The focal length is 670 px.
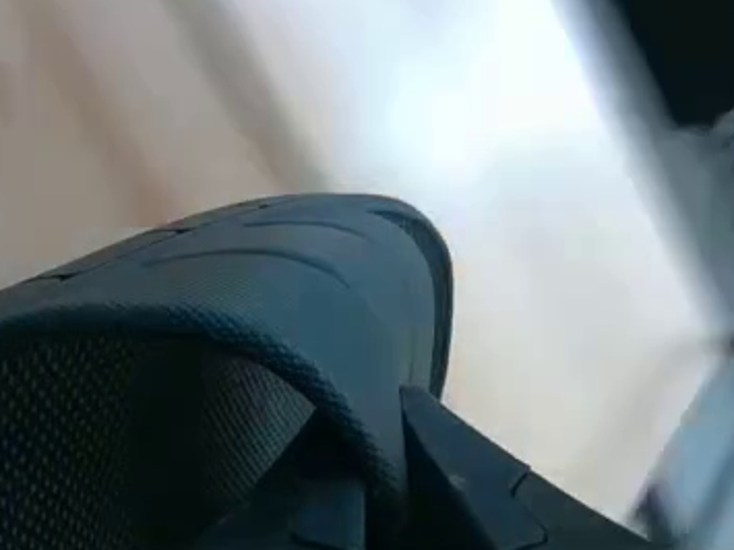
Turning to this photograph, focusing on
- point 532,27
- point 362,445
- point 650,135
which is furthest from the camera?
point 650,135

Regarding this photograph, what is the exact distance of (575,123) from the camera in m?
0.590

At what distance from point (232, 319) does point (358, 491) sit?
23 mm

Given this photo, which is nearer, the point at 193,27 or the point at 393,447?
the point at 393,447

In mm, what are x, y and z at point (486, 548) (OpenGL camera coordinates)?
(11, -25, -60)

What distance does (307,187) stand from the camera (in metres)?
0.399

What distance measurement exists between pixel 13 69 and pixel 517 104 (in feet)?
1.218

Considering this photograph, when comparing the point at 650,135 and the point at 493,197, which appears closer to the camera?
the point at 493,197

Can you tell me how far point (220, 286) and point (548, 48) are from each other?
56.8 cm

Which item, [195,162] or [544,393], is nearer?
[195,162]

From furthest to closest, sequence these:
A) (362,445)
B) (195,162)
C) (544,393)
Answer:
(544,393)
(195,162)
(362,445)

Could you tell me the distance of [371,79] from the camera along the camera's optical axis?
449mm

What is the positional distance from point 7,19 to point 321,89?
180mm

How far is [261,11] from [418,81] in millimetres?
124

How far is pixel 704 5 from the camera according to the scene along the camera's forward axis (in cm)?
222.3

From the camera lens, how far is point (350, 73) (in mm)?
439

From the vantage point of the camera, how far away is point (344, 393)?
0.075 meters

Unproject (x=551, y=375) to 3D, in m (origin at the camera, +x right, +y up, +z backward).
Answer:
(0.134, -0.074, -0.498)

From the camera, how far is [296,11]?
0.422 m

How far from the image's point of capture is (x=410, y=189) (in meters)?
0.450

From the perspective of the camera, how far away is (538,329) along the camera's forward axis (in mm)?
500

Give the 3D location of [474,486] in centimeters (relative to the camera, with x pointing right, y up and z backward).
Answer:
(1.1, -2.2, -7.1)

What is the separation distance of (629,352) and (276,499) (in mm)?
549
